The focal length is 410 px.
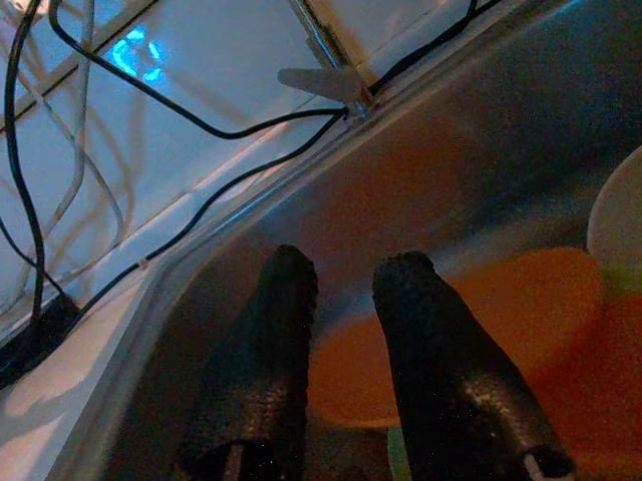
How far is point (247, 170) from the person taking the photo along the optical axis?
0.41 m

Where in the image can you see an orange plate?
(527, 311)

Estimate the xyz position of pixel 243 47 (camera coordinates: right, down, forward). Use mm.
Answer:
(-74, -180, 381)

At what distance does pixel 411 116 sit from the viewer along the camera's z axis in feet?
1.02

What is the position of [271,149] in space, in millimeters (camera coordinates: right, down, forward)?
(-49, -86, 402)

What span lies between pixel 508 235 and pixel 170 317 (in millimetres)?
274

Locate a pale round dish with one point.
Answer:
(617,221)

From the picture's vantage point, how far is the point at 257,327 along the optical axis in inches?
2.74

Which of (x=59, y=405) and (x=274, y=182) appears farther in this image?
(x=274, y=182)

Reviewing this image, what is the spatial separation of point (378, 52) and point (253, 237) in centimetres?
22.1

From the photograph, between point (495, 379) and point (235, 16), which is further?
point (235, 16)

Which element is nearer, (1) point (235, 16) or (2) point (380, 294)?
(2) point (380, 294)

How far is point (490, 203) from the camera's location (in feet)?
1.09

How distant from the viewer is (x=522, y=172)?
320 millimetres

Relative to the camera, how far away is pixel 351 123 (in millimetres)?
345

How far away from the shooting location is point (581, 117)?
0.950 feet

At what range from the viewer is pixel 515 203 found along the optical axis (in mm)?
328

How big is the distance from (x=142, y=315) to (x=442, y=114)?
0.901ft

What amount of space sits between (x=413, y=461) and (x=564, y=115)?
1.011 ft
